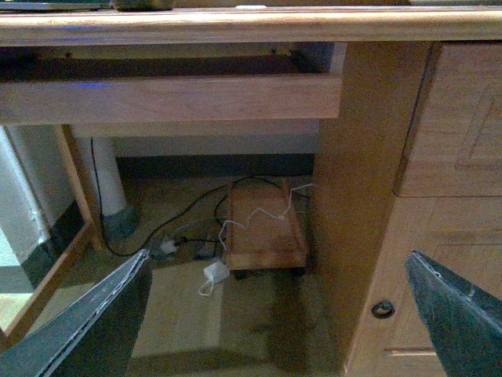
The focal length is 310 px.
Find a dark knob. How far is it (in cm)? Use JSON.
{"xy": [384, 309], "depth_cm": 56.1}
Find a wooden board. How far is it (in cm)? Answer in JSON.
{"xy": [285, 247], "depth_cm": 100.1}
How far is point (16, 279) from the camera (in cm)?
91.7
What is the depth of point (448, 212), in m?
0.449
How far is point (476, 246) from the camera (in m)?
0.483
